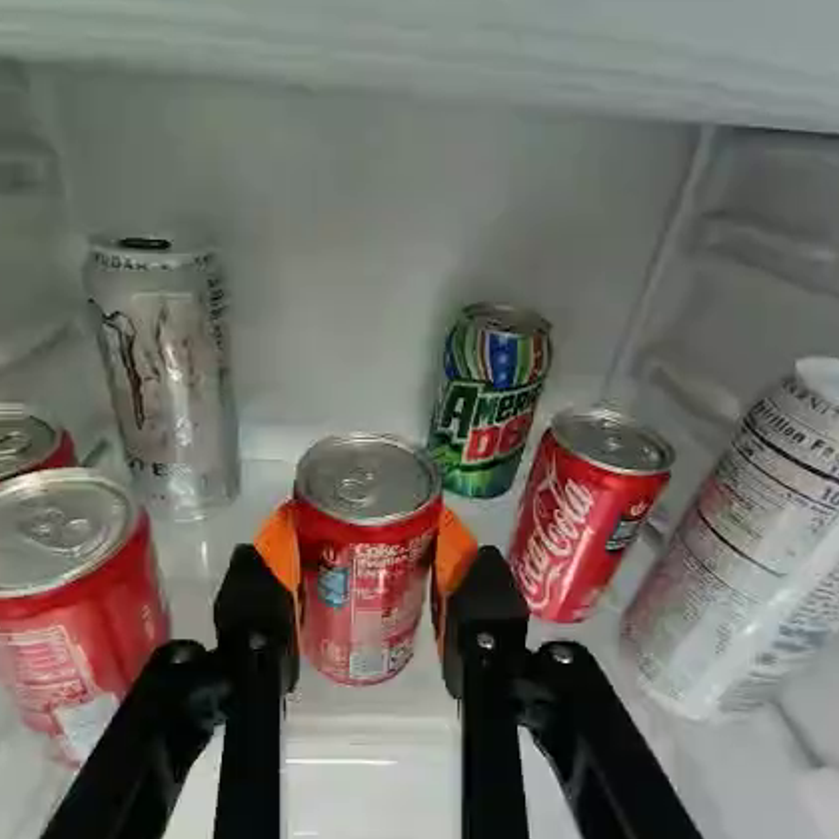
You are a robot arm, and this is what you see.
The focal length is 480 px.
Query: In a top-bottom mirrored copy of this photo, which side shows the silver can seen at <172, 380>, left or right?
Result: left
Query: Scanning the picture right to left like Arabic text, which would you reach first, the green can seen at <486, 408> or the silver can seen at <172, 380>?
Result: the green can
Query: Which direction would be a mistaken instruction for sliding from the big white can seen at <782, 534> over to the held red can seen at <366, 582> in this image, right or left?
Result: right
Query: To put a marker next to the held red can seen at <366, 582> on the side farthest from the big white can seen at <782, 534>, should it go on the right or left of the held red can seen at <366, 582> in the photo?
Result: left
